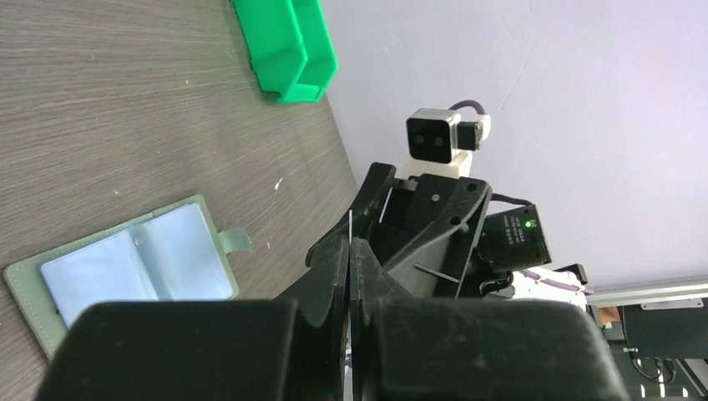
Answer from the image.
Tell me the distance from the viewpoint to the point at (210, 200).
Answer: It's about 35.3 cm away.
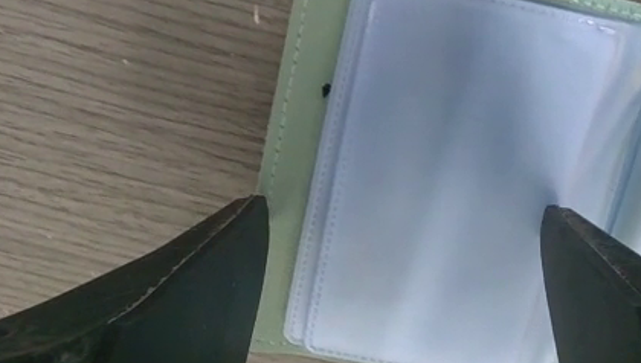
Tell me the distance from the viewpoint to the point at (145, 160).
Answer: It's about 16.6 cm away.
